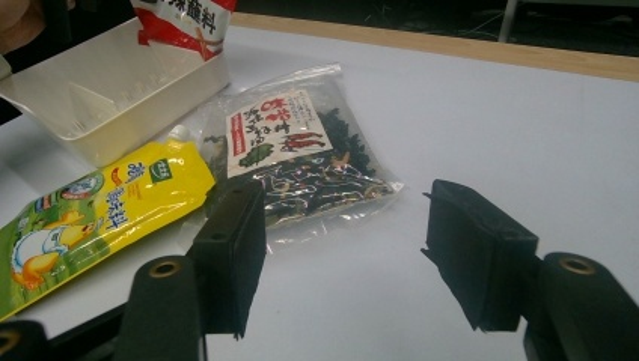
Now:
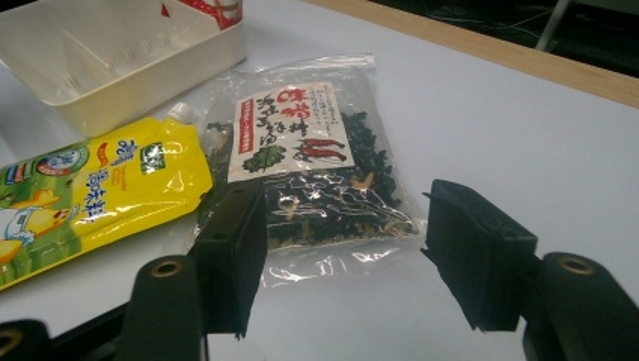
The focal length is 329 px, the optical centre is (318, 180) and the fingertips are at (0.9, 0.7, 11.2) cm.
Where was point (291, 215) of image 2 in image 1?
[284, 195]
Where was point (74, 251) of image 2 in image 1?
[104, 254]
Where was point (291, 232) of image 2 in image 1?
[286, 208]
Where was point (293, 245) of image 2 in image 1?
[289, 217]
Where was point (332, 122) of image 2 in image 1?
[309, 119]
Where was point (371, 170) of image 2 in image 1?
[347, 150]
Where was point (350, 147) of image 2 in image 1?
[327, 135]
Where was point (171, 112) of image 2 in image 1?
[171, 133]
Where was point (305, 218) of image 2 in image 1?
[296, 195]
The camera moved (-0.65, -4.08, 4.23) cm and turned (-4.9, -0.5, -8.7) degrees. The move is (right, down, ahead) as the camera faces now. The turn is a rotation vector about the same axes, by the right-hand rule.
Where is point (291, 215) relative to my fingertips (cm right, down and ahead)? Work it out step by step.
In image 1: (284, 195)
Lens distortion: small
Without the rotation = (284, 195) rotated by (4.9, 0.5, 8.7) degrees = (287, 162)
Disparity in y = 162 − 215 = -53 px
Pixels from centre = 162 − 180 = -18 px
Depth = (focal length × move down − pixels from centre × move ahead) / disparity = (329 × (-4.08) − (-18) × 4.23) / (-53) = (-1342.32 − (-76.14)) / (-53) = -1266.18 / (-53) = 23.9 cm
Right of the camera = (x − centre x) × depth / focal length = (291 − 318) × 23.9 / 329 = -2.0 cm
Down from the camera = (y − centre y) × depth / focal length = (215 − 180) × 23.9 / 329 = 2.5 cm
From the fingertips = (right, down, depth) − fingertips = (-2.0, 2.5, 23.9) − (0.9, 0.7, 11.2) = (-2.9, 1.8, 12.7) cm
Between the fingers? no
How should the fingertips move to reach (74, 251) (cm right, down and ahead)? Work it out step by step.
In image 1: (104, 254)
Lens distortion: small
Without the rotation = (104, 254) rotated by (4.9, 0.5, 8.7) degrees = (104, 192)
Disparity in y = 192 − 251 = -59 px
Pixels from centre = 192 − 180 = 12 px
Depth = (focal length × move down − pixels from centre × move ahead) / disparity = (329 × (-4.08) − 12 × 4.23) / (-59) = (-1342.32 − 50.76) / (-59) = -1393.08 / (-59) = 23.6 cm
Right of the camera ≈ -17.7 cm
Down from the camera ≈ 5.2 cm
From the fingertips = (right, down, depth) − fingertips = (-17.7, 5.2, 23.6) − (0.9, 0.7, 11.2) = (-18.6, 4.5, 12.4) cm
Between the fingers? no
